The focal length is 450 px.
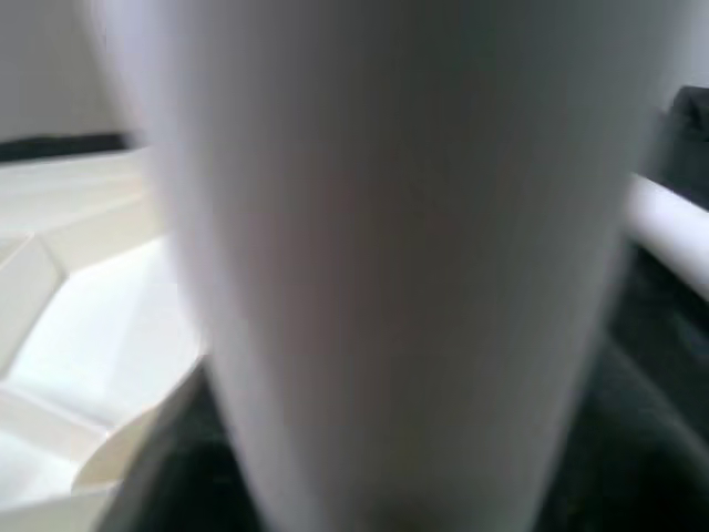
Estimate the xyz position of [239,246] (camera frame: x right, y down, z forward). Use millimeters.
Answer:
(-14, -2, 57)

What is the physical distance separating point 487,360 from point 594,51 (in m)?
0.037

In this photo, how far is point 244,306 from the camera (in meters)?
0.061

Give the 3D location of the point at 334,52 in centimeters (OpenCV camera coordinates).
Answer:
(-0.2, -2.0, 4.2)

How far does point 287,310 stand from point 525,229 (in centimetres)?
3.0

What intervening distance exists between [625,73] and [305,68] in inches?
1.31

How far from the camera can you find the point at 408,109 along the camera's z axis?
4.4 centimetres

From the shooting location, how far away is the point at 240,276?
0.194 ft

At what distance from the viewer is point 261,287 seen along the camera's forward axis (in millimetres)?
58

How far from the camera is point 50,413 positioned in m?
0.187

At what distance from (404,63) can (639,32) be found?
24mm

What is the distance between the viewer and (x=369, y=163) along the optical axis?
0.046m

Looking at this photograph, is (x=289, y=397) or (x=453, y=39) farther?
(x=289, y=397)

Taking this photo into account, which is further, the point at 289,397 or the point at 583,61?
the point at 289,397

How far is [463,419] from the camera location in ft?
0.202

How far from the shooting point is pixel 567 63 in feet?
0.139

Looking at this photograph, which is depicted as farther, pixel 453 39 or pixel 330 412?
pixel 330 412

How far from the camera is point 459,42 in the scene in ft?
0.131

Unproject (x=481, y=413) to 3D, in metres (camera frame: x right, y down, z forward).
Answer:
(0.018, 0.021, 0.061)

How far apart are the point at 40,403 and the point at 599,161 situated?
0.749 feet
